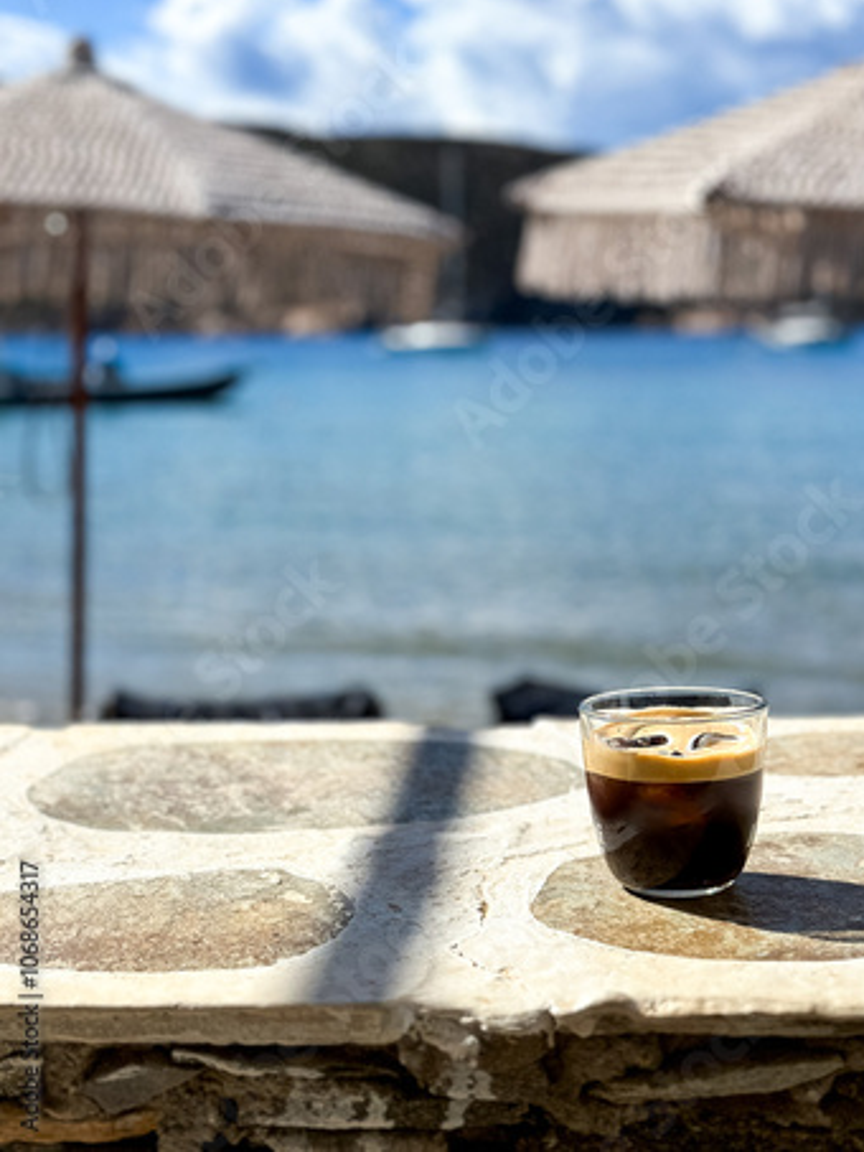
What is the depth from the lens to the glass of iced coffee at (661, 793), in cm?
112.8
